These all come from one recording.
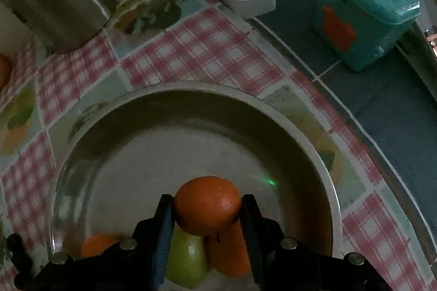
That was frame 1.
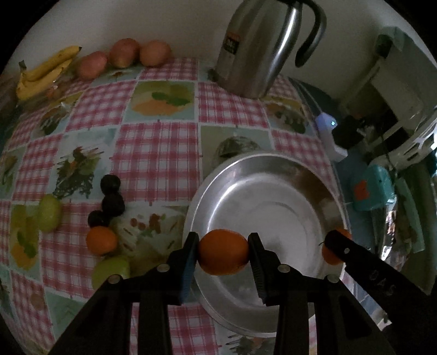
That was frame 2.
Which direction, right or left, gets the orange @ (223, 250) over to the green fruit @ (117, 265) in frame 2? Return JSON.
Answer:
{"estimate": "left"}
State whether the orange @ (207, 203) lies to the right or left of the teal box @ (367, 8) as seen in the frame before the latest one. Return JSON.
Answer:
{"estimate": "left"}
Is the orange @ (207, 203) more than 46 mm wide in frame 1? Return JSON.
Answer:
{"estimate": false}
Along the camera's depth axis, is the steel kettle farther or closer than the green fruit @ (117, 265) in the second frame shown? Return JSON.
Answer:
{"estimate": "farther"}
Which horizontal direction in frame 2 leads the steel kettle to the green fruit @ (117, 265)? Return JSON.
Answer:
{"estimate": "left"}
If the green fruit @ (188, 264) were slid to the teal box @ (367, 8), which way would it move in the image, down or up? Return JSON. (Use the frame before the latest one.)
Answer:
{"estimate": "up"}
